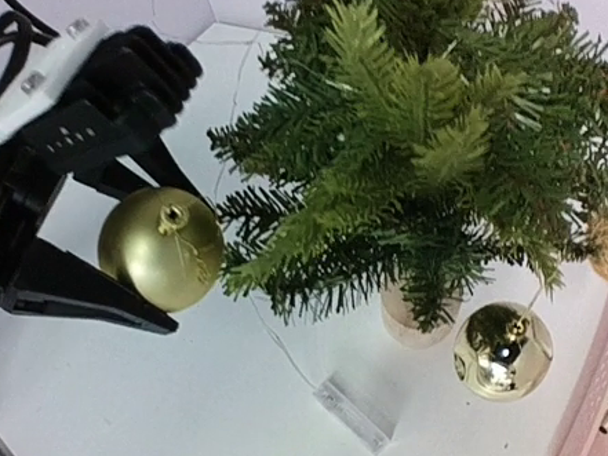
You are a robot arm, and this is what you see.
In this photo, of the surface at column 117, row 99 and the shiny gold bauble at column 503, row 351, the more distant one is the shiny gold bauble at column 503, row 351.
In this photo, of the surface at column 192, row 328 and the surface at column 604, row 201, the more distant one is the surface at column 192, row 328.
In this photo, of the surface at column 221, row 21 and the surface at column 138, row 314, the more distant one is the surface at column 221, row 21.
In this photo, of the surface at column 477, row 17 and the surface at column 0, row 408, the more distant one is the surface at column 0, row 408.
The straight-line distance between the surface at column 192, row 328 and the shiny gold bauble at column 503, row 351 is 0.328 meters.
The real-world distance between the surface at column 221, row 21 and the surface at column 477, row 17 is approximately 0.716 meters.
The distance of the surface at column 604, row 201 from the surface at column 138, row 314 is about 0.227 meters.
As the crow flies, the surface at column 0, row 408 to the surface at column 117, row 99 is 0.520 meters.
